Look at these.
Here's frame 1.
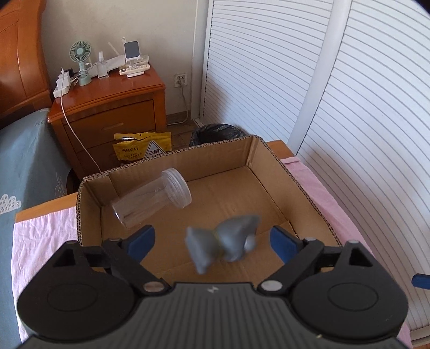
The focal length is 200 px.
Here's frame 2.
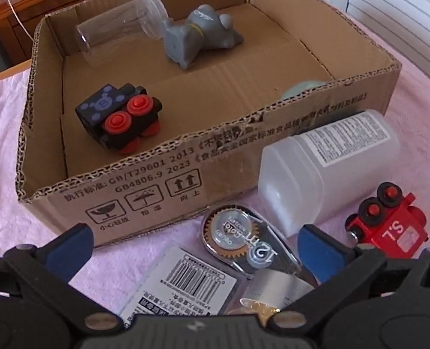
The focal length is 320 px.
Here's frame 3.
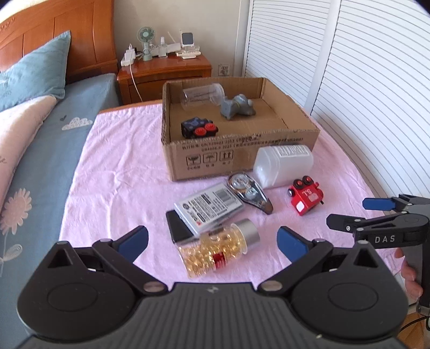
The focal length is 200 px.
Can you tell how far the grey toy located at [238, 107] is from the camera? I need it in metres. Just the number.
0.396
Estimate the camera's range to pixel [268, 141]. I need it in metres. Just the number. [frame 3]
0.287
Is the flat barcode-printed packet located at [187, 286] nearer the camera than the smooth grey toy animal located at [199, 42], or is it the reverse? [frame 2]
flat barcode-printed packet
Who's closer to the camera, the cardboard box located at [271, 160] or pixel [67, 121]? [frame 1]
cardboard box located at [271, 160]
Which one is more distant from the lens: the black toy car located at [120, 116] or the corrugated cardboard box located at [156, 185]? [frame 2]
black toy car
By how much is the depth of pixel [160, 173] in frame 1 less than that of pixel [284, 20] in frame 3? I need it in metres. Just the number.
0.450
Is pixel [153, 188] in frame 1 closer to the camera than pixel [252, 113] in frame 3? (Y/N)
Y
